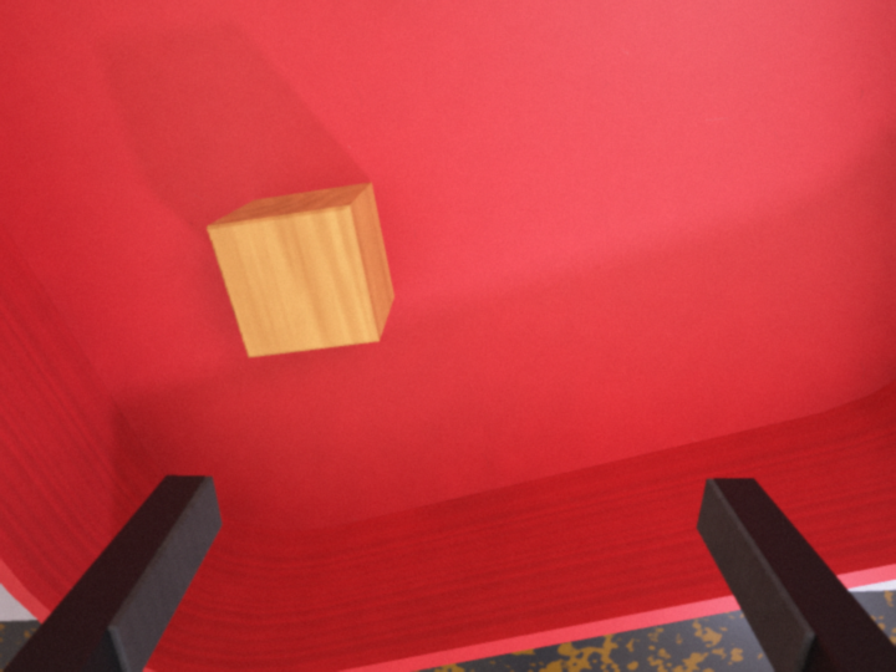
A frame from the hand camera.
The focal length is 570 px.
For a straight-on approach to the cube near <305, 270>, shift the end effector 3.7 cm left and 3.1 cm up.
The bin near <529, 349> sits 8.3 cm from the gripper's fingertips.
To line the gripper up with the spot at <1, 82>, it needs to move 12.4 cm left.
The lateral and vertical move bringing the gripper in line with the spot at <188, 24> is 7.0 cm left and 8.7 cm up.
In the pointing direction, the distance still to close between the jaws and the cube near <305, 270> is 4.6 cm.
